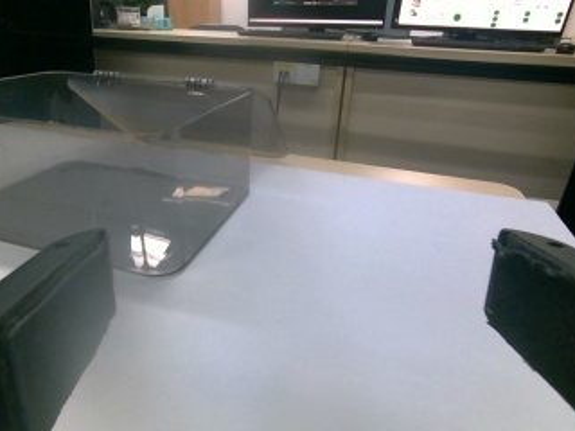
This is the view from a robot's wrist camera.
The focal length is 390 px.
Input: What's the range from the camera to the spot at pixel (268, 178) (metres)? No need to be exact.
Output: 0.41
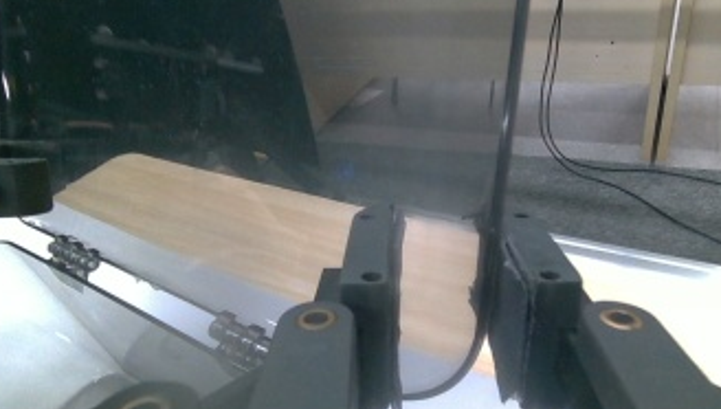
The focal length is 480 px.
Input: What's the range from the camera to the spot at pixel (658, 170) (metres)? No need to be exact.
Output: 1.22
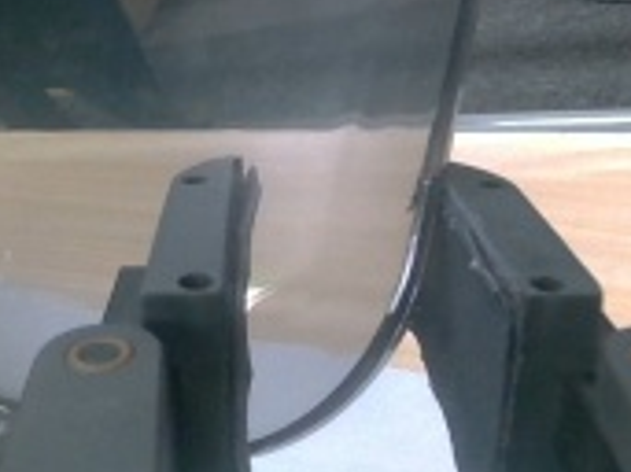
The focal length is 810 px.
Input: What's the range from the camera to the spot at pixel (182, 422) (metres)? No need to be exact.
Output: 0.08
